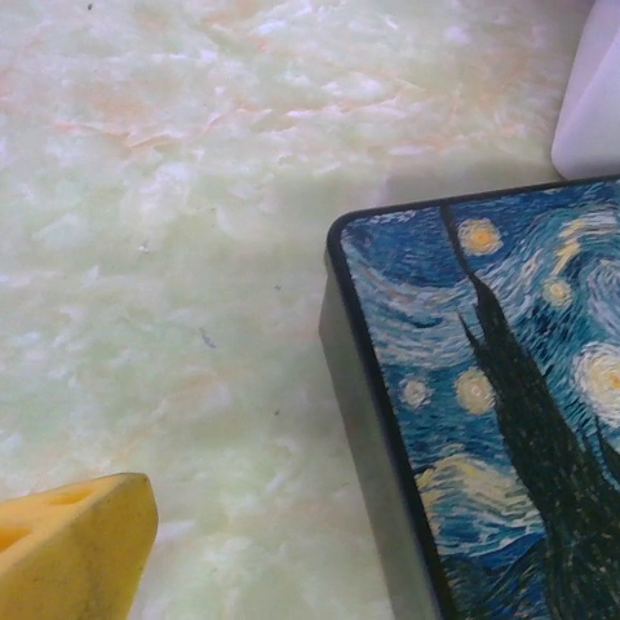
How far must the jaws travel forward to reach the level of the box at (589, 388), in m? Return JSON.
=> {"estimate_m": 0.077}
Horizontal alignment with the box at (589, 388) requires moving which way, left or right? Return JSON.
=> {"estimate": "right"}
